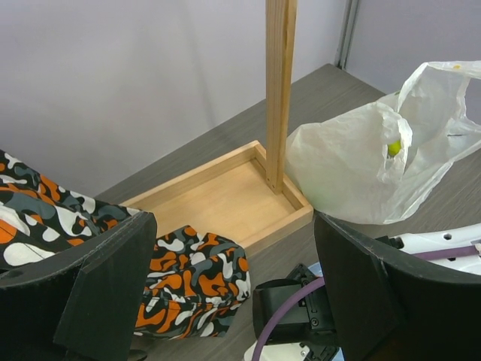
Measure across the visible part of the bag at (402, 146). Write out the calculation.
Actual span: about 33.4 cm
Edges: (306, 196), (465, 115)
Span in the image = sqrt((465 - 306)^2 + (196 - 115)^2) = 178 px
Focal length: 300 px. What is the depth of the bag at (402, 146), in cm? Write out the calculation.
Distance = focal length * actual span / span in the image = 300 * 33.4 / 178 = 56.3 cm
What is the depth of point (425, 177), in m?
0.531
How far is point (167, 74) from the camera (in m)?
0.656
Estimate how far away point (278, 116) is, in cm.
48.5
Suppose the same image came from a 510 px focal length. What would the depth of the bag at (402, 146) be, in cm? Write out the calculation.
Distance = focal length * actual span / span in the image = 510 * 33.4 / 178 = 95.7 cm
